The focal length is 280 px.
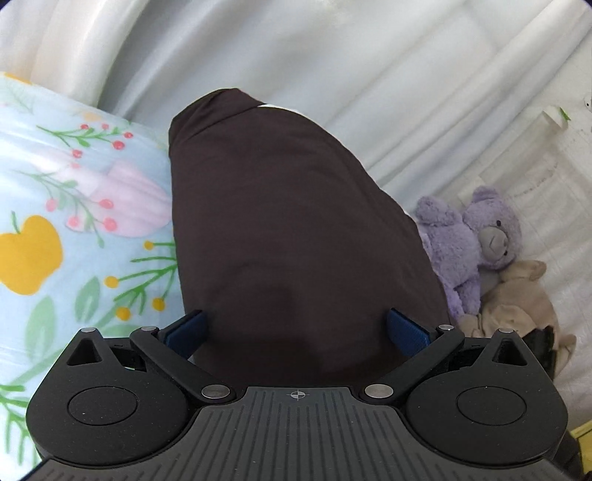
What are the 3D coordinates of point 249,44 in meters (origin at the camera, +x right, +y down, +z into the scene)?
(-0.073, -0.286, 0.311)

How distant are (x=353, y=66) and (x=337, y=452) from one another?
485 mm

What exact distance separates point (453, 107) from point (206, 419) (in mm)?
638

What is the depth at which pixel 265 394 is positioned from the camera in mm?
58

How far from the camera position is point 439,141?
21.15 inches

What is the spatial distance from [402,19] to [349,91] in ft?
0.562

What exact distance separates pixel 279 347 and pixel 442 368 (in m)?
0.074

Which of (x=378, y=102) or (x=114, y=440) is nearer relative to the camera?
(x=114, y=440)

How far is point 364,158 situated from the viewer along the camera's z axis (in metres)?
0.546

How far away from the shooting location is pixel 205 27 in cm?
26.5

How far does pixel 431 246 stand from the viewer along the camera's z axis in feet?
1.640

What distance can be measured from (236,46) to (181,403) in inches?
16.31

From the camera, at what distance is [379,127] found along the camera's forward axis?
0.489 metres

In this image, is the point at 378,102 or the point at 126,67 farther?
the point at 378,102

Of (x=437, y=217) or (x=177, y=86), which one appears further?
(x=437, y=217)

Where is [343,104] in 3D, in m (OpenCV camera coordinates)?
(0.078, -0.249, 0.439)

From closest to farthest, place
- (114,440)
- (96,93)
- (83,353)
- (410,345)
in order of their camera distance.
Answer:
1. (114,440)
2. (83,353)
3. (410,345)
4. (96,93)

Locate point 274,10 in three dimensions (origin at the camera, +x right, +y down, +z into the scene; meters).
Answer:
(-0.037, -0.326, 0.276)

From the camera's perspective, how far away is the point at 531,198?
466mm

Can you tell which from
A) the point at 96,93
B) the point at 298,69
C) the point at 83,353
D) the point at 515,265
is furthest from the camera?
the point at 515,265

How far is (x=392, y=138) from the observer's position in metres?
0.513

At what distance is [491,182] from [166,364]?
716 mm

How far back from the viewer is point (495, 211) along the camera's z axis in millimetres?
471
